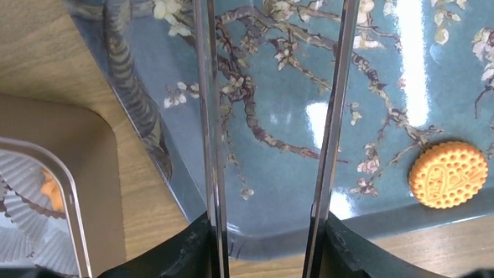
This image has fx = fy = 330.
<question>Sweeping your eyes across from the right edge, would the orange cookie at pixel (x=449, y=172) be seen before or after the midpoint?</question>
<answer>Before.</answer>
<question>Should the camera pan right to bring the orange cookie to the centre of the shot?</question>
<answer>Yes.</answer>
